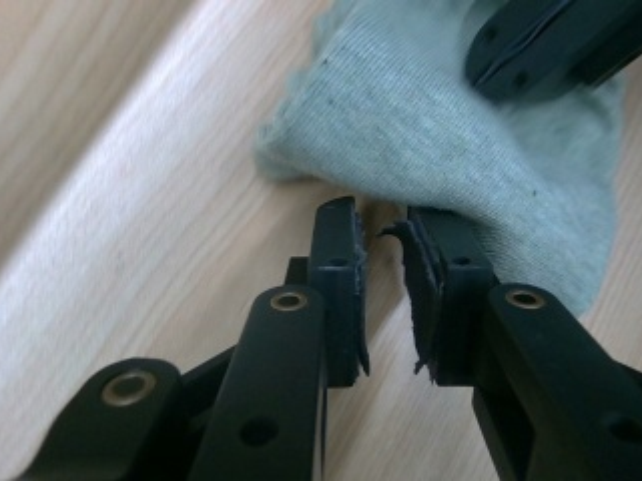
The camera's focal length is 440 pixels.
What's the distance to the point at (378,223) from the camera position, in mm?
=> 112
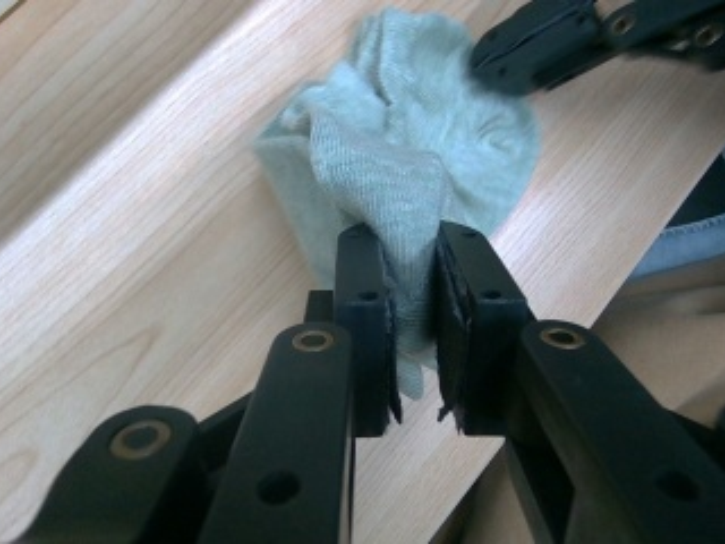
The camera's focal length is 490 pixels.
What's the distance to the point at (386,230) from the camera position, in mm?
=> 98
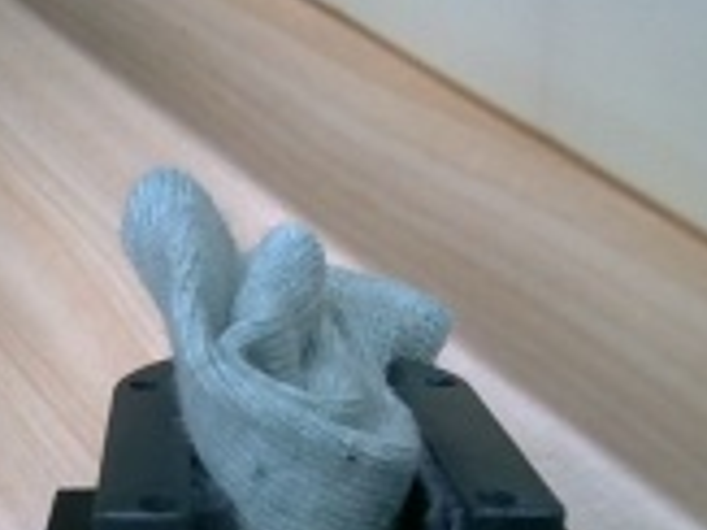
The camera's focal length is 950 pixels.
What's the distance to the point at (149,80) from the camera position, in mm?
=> 227
